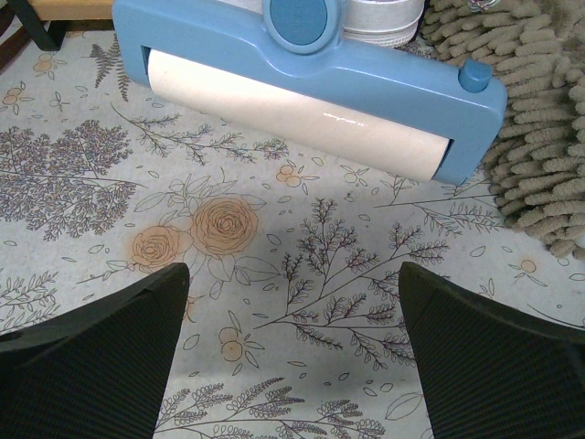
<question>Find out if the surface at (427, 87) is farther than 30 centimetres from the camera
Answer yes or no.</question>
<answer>No.</answer>
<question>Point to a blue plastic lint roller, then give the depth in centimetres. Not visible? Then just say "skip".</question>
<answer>(311, 87), 19 centimetres</answer>
